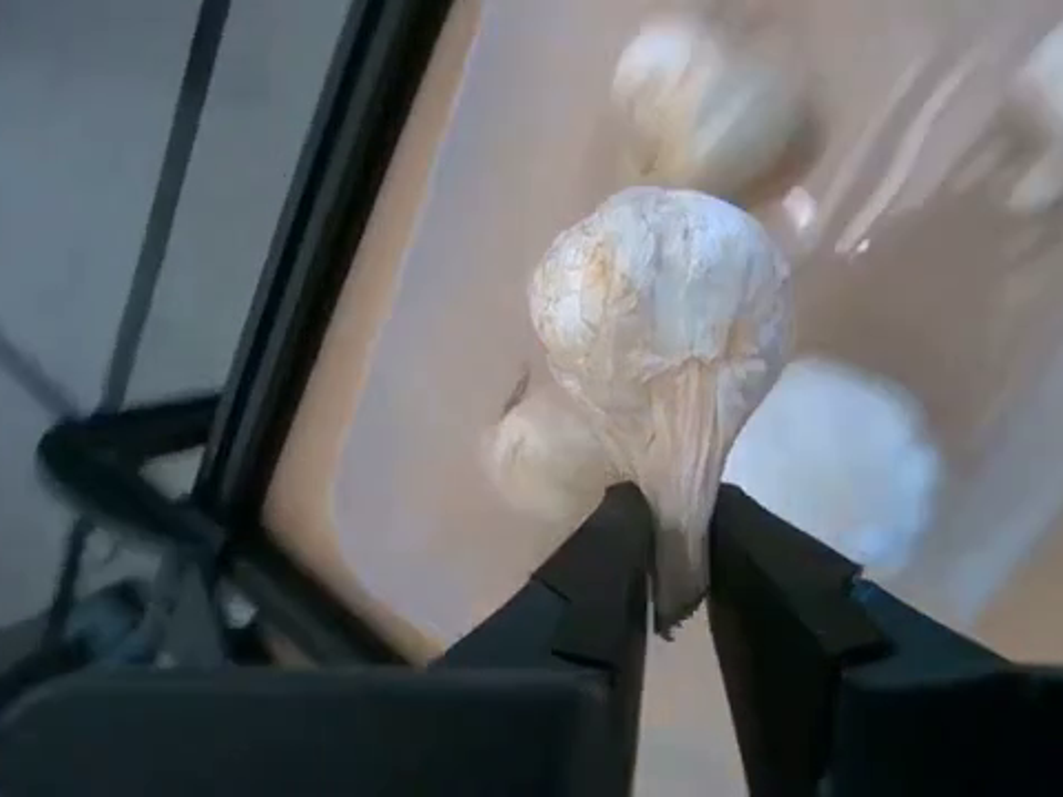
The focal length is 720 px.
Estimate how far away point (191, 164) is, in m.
1.368
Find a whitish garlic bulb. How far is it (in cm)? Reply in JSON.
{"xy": [709, 107], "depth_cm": 19.8}
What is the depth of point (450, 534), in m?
0.261
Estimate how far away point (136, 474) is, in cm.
28.7
